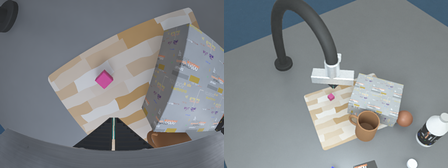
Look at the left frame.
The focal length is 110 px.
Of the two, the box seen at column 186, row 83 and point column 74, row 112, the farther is point column 74, row 112.
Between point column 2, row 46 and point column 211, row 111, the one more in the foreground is point column 211, row 111.
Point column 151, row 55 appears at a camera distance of 193 millimetres.
